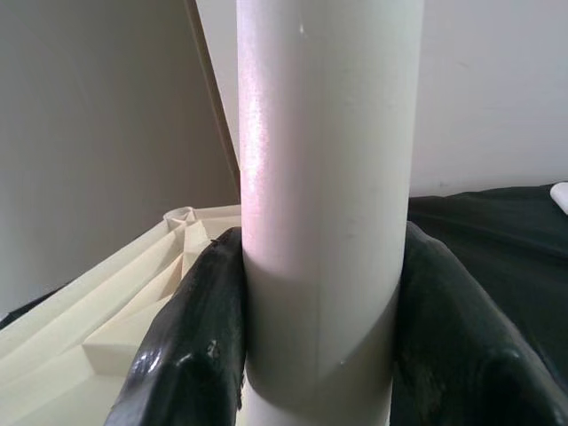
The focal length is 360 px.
* **the point at (308, 269) distance from viewpoint:** 66mm.
* **depth at the point at (218, 291):** 66mm.
* **the point at (295, 379) to the point at (402, 264) dist:** 32mm.
* **the point at (400, 226) to the point at (218, 291) straight line:** 37mm.
* **the point at (402, 264) depth from viewpoint:** 74mm.
* **est. distance the point at (247, 279) to the point at (308, 269):** 16mm.
